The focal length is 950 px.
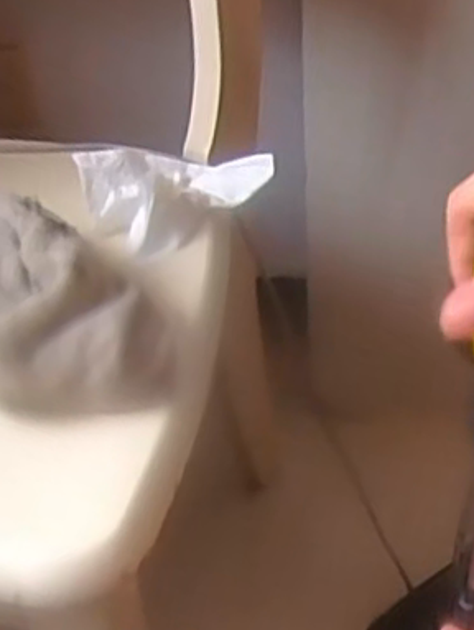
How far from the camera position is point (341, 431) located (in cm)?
94.2

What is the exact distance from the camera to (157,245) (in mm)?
608

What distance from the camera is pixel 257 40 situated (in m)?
1.017

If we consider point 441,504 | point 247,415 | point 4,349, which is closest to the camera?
point 4,349

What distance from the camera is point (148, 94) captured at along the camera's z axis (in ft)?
3.381

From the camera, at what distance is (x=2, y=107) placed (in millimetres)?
1035

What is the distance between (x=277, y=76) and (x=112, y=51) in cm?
17.8

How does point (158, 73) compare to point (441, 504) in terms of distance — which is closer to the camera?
point (441, 504)

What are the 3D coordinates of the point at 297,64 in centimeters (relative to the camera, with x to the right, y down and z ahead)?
(6.5, -26.9, 103.3)

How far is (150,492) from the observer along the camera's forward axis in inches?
18.30

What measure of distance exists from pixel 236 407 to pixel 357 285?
19.9cm

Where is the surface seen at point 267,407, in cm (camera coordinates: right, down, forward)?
(3.3, 9.9, 101.5)

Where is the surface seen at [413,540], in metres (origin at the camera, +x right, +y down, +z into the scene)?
(0.170, 0.216, 0.902)

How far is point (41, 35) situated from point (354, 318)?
1.468 feet

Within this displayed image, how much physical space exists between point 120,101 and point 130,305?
0.583m

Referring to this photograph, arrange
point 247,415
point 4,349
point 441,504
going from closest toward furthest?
point 4,349 → point 441,504 → point 247,415

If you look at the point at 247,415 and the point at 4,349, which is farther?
the point at 247,415

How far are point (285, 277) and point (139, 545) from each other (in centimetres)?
71.4

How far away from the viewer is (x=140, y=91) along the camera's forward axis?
1025 mm

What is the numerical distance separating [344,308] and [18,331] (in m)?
0.659

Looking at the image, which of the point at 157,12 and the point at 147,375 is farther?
the point at 157,12

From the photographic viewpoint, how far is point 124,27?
3.178 ft

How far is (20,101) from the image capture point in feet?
3.382
